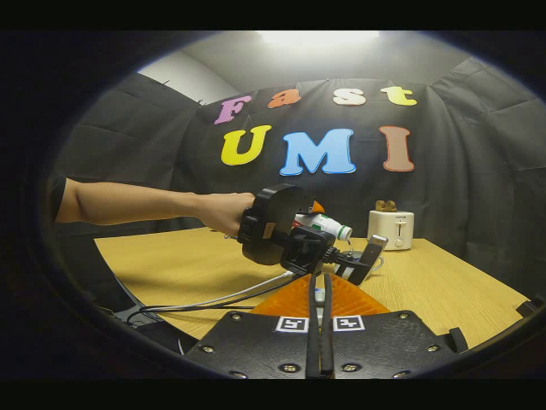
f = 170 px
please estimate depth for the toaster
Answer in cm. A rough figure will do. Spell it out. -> forty-five centimetres
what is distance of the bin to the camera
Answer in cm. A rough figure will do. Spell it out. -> not in view
